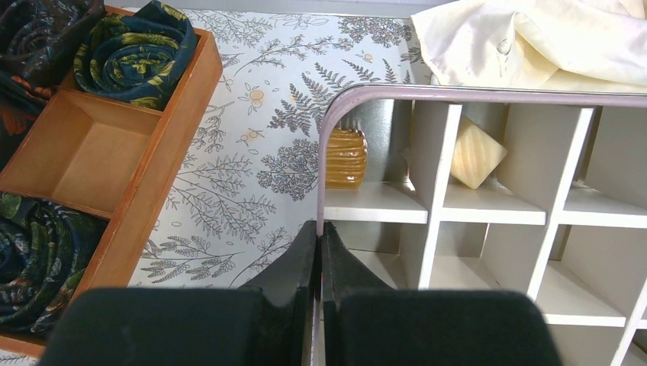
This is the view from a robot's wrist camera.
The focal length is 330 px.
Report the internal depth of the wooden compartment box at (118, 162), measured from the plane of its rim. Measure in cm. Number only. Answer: 4.6
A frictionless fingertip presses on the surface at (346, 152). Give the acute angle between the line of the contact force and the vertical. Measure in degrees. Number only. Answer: 15
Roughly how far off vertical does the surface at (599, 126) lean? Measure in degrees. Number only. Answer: 1
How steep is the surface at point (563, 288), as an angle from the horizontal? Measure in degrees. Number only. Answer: 48
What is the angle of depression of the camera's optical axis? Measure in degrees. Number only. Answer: 68
